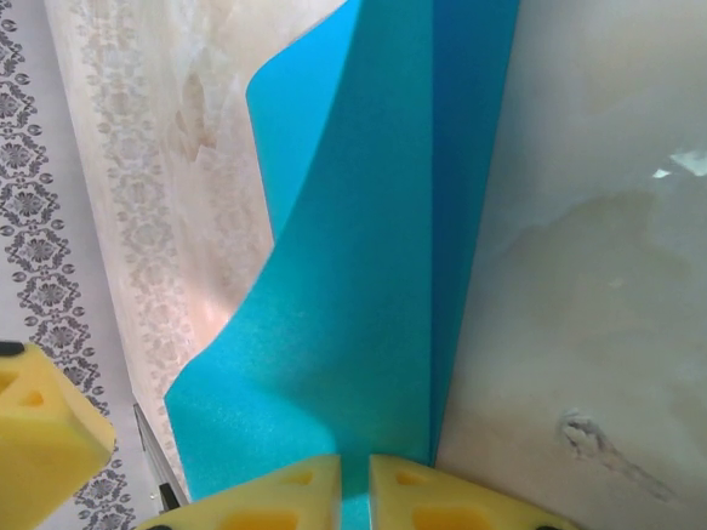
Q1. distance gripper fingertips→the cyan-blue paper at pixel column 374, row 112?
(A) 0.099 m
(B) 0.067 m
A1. B

